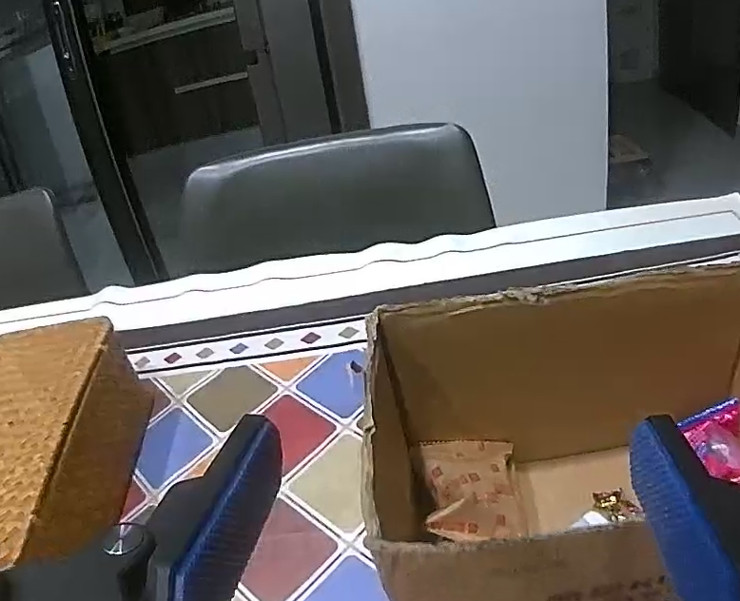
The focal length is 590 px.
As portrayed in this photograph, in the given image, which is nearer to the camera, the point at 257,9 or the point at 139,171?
the point at 257,9

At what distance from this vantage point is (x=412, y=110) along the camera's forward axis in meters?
1.319

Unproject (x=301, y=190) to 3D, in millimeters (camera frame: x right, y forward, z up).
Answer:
(-83, 679, 128)

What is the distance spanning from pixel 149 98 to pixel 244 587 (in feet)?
10.975

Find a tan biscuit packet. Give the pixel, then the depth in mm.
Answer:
(470,481), 329 mm

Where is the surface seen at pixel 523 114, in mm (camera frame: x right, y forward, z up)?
(363, 1323, 448)

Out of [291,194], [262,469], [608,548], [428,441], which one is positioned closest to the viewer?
[262,469]

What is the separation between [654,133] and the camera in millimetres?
2505

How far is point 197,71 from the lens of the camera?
3079mm

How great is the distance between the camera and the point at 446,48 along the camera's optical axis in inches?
48.38

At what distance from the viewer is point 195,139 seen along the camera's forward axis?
3286 mm

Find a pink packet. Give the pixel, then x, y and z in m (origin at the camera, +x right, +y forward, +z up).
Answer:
[725, 448], at (0.214, 0.303, -0.095)

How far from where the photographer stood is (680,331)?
307 millimetres

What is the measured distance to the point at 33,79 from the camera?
1.362 m

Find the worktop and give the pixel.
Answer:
(321, 576)

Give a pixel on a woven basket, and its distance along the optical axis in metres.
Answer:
(26, 443), 0.360 metres

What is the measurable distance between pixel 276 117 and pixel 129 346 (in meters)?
1.140

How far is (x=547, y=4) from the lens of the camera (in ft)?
3.810

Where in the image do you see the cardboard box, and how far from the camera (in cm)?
[653, 586], 21.7 cm

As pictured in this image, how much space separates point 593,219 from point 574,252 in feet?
0.255

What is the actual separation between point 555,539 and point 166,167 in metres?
3.180

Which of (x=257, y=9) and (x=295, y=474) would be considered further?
(x=257, y=9)
